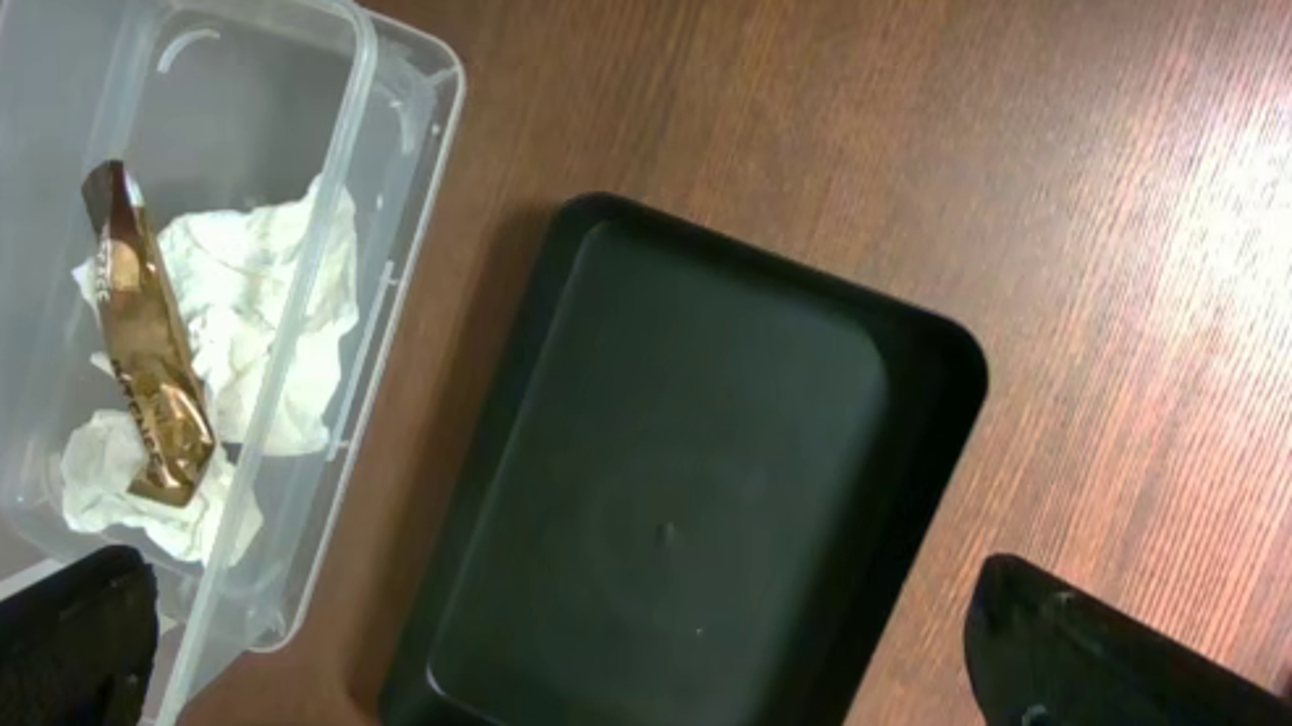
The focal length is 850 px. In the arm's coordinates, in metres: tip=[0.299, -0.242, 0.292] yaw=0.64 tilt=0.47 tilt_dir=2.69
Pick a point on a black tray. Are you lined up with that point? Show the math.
Black tray: at (729, 415)
Going straight down, the gripper lands at: (711, 353)
Offset right in the image ≈ 0.009 m
Offset up in the image ≈ -0.028 m
Image right, in the arm's axes = (cos(yaw), sin(yaw)) = (cos(0.64), sin(0.64)) = (0.802, 0.597)
Image up, in the arm's axes = (-sin(yaw), cos(yaw)) = (-0.597, 0.802)
Move = offset right * image right + offset up * image up = 0.009 * (0.802, 0.597) + (-0.028) * (-0.597, 0.802) = (0.024, -0.017) m
Goal = tip + move = (0.299, -0.242) + (0.024, -0.017) = (0.323, -0.259) m
Length of the move = sqrt(0.024^2 + (-0.017)^2) = 0.029 m
Lined up (within 0.02 m)? 0.029 >= 0.02, so no
